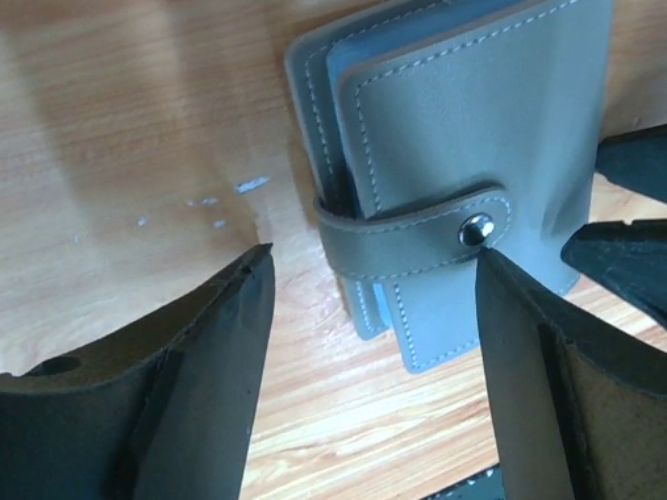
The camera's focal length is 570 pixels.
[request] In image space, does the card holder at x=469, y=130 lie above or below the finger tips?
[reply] above
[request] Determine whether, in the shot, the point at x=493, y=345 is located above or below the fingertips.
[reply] below
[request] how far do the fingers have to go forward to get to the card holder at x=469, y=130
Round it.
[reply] around 1 cm
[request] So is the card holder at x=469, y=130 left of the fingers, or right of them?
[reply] right
